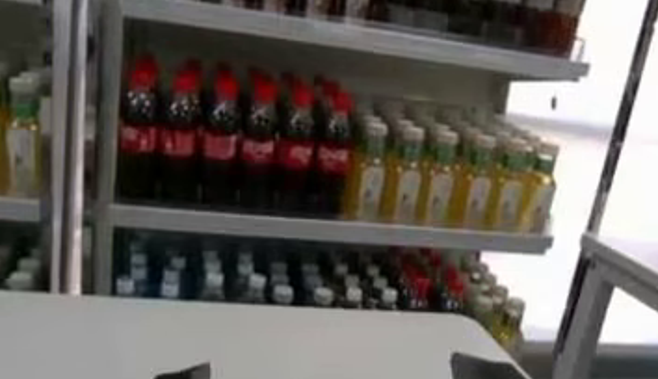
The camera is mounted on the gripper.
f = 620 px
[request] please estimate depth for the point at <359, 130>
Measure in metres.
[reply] Depth: 1.204 metres.
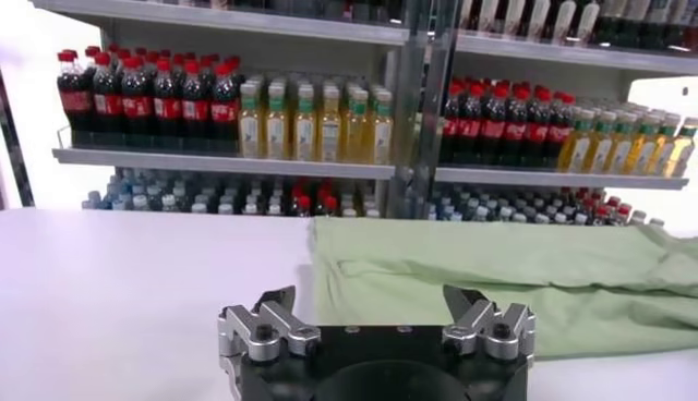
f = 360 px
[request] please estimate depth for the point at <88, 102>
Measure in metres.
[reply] Depth: 0.898 metres.
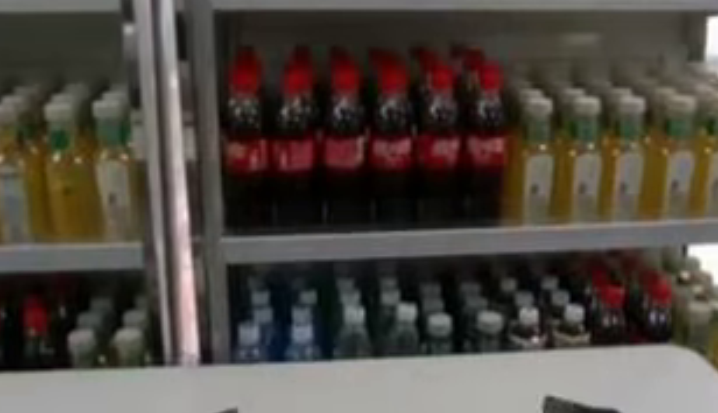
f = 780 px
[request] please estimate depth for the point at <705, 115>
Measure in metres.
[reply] Depth: 1.176 metres.
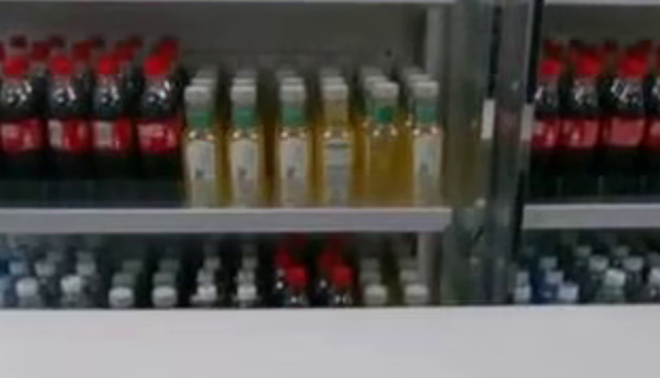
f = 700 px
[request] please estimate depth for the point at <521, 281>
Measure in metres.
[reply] Depth: 1.259 metres.
